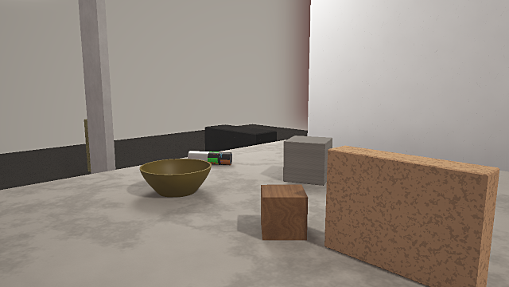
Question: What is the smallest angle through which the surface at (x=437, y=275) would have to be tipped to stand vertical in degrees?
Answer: 0

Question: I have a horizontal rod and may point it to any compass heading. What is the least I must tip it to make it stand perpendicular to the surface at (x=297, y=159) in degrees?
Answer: 0

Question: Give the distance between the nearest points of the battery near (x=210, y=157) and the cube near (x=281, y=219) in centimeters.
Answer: 24.4

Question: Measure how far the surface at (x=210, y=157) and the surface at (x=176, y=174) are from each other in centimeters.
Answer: 11.5

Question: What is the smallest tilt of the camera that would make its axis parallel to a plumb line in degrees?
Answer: 80

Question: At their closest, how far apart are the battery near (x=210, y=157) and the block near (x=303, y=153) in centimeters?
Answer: 10.6

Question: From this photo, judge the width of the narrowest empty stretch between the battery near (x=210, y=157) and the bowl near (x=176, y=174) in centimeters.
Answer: 10.3

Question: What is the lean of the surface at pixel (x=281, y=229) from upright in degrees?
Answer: 0

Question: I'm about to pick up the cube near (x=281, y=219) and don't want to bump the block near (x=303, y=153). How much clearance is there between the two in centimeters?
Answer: 13.8

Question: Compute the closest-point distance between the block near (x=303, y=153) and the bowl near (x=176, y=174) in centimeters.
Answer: 10.0

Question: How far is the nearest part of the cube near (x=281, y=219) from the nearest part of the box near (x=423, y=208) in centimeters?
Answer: 1.8

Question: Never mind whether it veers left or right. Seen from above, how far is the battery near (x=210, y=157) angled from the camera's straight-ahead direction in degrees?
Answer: 81

